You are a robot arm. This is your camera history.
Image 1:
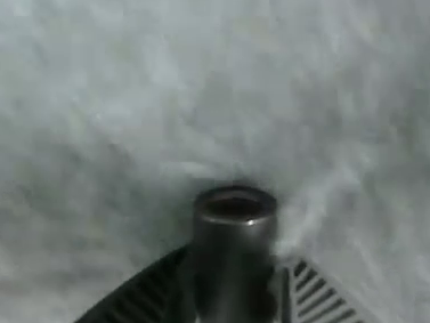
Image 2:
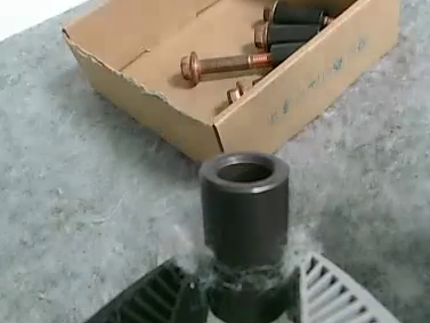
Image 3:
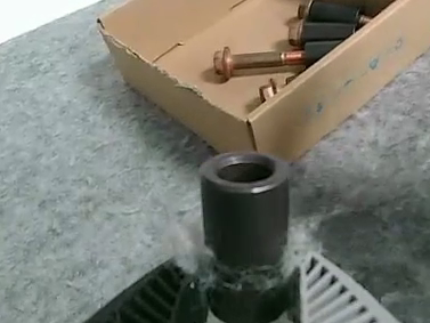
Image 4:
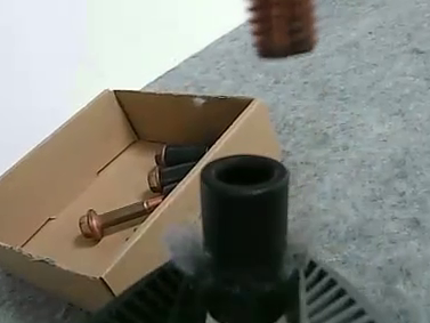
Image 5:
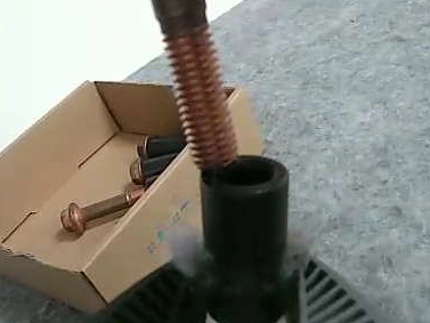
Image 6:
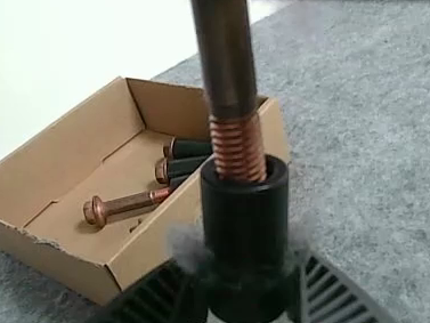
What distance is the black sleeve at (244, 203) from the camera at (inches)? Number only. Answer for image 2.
4.2
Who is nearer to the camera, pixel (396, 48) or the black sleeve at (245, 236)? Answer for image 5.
black sleeve at (245, 236)
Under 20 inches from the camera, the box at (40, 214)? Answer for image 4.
Yes.
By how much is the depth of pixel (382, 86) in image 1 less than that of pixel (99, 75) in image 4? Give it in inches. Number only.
15.8
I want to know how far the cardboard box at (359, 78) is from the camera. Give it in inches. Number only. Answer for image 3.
11.2
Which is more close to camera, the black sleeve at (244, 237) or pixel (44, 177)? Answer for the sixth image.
black sleeve at (244, 237)
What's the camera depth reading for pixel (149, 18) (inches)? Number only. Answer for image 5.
20.6
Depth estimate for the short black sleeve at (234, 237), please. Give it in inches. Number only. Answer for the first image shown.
4.0
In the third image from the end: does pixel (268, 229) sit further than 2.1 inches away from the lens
Yes.
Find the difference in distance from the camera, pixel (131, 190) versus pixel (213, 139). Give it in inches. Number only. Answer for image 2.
1.8
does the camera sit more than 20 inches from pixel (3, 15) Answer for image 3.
No.
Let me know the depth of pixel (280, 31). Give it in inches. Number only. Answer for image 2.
13.2
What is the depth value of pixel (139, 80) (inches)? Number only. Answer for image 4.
20.7
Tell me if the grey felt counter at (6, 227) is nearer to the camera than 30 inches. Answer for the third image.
Yes.
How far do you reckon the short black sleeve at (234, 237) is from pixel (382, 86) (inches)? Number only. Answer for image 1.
1.6
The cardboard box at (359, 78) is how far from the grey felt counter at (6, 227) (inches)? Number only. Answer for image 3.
8.6
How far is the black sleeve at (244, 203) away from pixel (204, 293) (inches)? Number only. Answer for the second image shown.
1.0
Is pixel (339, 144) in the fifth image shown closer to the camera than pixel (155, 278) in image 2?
No.
